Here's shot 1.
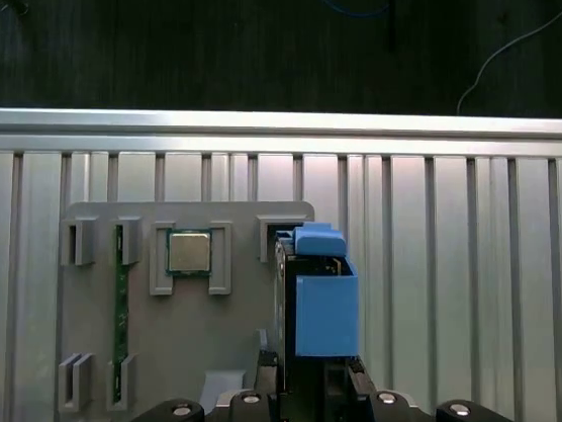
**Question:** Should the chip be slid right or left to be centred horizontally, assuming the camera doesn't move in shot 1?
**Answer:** right

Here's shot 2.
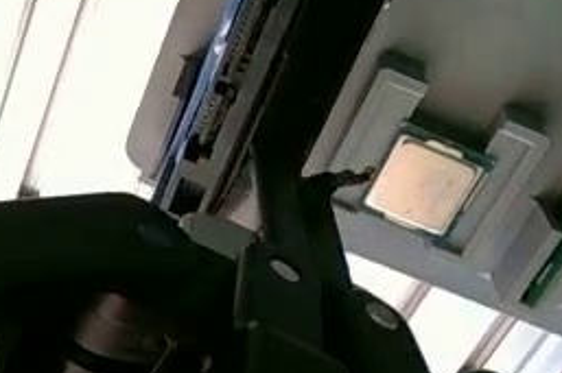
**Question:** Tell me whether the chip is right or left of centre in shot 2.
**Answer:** right

